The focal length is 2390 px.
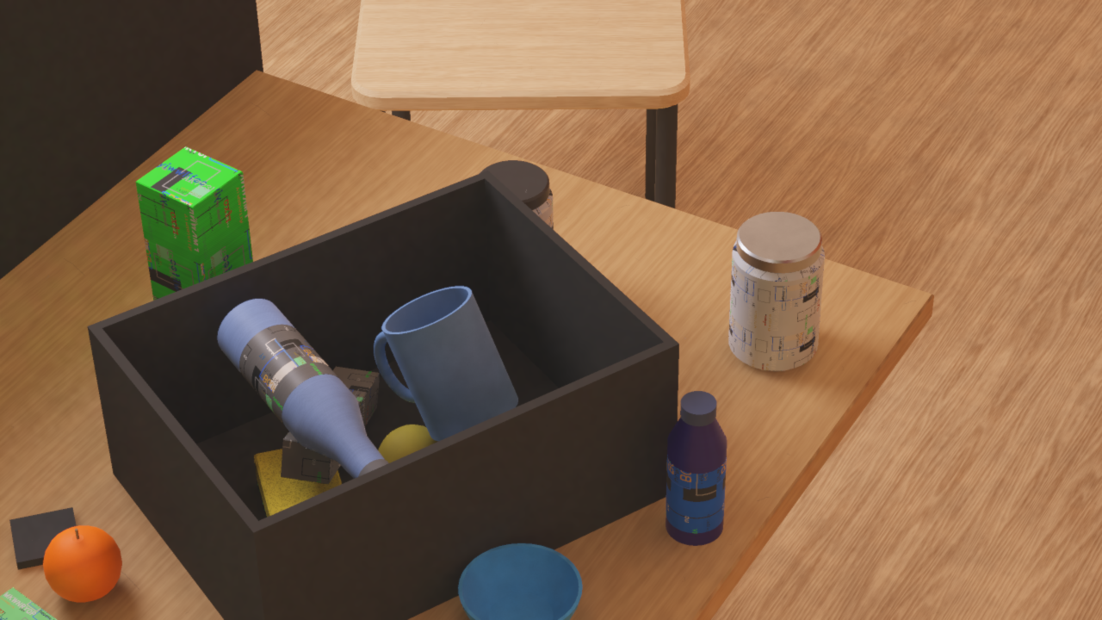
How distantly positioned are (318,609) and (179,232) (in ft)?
1.296

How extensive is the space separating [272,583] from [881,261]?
1.828 metres

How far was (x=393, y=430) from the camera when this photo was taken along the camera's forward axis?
216.2 centimetres

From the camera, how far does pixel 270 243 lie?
2.386 meters

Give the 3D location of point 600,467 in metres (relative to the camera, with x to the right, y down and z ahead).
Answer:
(0.042, 0.133, 2.019)

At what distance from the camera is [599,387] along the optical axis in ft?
6.440

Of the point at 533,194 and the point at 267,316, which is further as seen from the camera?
the point at 533,194

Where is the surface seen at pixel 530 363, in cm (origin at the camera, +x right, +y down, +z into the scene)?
(-1.9, 5.0, 223.2)

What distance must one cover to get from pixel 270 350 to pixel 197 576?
7.89 inches

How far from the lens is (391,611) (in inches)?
77.38

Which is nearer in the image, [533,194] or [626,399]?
[626,399]

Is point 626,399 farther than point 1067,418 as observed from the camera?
No

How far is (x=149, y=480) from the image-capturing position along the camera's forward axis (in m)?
2.027

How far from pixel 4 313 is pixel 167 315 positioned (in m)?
0.322

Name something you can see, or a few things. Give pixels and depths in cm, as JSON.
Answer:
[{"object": "jar", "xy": [776, 291], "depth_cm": 215.6}]

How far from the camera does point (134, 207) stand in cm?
243.5

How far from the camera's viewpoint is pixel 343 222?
241.1cm

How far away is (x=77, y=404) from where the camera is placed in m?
2.200
